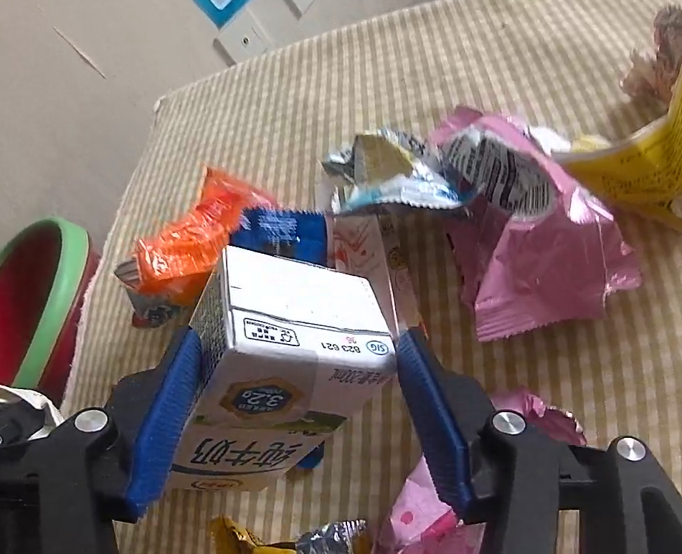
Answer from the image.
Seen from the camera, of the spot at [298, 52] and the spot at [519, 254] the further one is the spot at [298, 52].
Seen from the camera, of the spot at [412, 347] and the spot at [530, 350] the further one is the spot at [530, 350].
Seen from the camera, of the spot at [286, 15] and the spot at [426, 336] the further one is the spot at [286, 15].
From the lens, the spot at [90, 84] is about 508 millimetres away.
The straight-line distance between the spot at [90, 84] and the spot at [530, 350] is 622 millimetres.
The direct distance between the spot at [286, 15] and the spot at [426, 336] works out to 726 millimetres.
